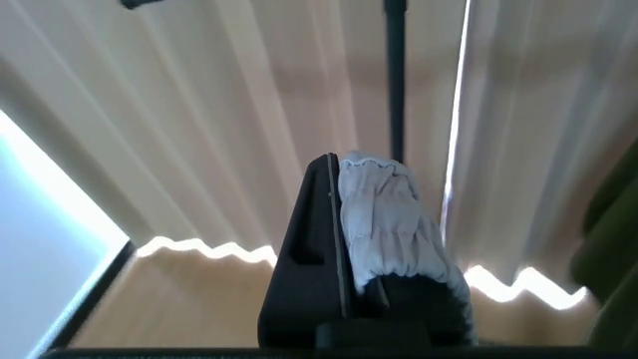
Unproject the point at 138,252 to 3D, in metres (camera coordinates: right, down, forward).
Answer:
(-0.866, 0.345, 1.545)

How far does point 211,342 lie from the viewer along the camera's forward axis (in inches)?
45.97

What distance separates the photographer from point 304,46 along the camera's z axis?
59.9 cm

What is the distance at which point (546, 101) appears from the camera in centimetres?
56.1

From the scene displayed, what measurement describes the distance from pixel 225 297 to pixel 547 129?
118.5 cm

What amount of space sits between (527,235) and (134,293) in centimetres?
150.3

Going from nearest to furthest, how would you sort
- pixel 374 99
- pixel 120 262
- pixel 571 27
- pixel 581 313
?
pixel 571 27 → pixel 374 99 → pixel 581 313 → pixel 120 262

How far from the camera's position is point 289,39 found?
0.597 meters

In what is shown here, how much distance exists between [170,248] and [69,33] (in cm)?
103.5

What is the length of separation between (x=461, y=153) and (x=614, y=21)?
0.315m

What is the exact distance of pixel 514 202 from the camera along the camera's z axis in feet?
2.553

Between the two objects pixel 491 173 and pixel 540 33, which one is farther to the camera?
pixel 491 173

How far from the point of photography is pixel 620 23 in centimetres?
45.0

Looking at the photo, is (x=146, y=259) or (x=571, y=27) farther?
(x=146, y=259)

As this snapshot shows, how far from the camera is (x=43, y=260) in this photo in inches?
47.25

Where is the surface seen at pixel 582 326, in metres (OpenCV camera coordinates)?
(0.770, 0.424, 0.933)

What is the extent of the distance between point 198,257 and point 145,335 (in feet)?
1.161

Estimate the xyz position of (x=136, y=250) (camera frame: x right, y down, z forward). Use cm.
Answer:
(-87.9, 33.7, 155.1)

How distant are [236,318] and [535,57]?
3.907ft

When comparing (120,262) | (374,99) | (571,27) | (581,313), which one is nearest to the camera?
(571,27)

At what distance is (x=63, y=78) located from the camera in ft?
2.728

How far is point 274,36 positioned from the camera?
0.598 metres

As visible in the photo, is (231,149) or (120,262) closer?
(231,149)
